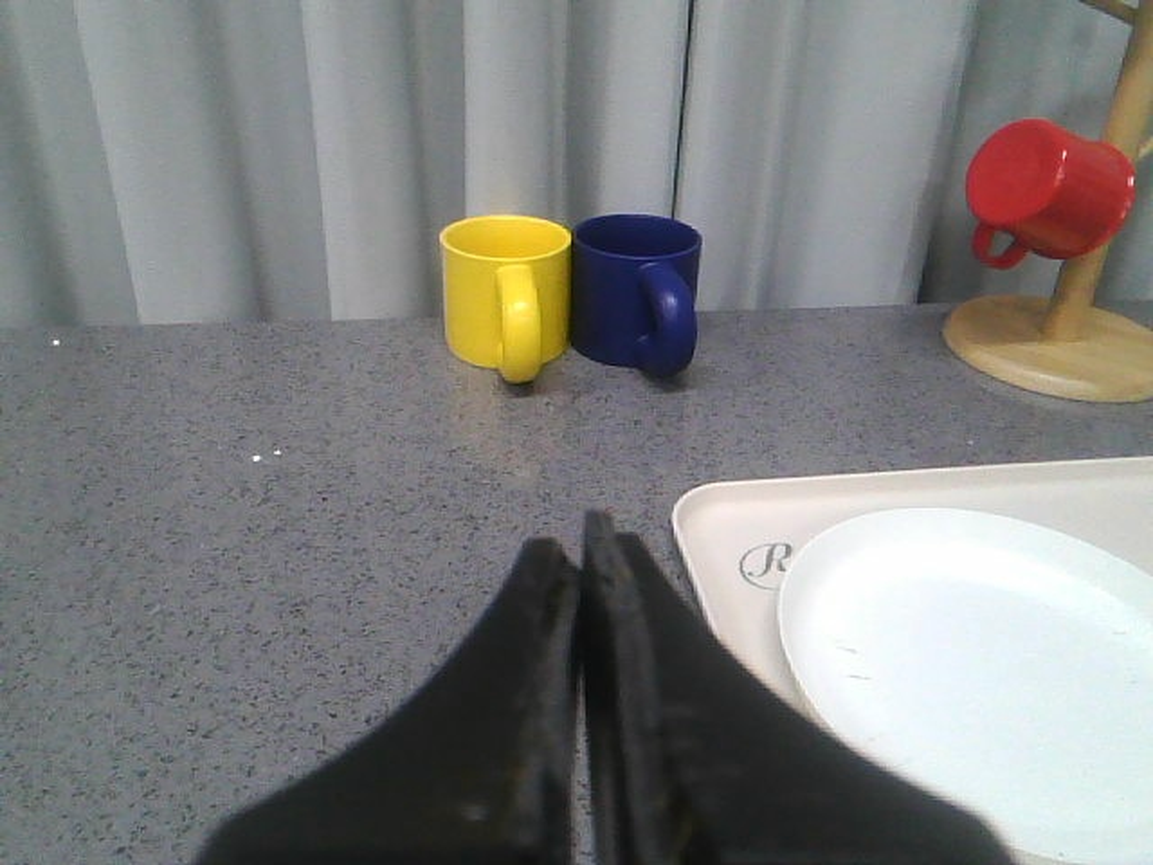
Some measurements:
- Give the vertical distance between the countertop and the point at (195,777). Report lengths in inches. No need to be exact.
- 0 inches
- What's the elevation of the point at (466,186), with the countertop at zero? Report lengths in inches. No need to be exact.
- 4 inches
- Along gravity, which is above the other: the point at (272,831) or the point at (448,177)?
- the point at (272,831)
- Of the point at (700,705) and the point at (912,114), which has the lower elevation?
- the point at (912,114)
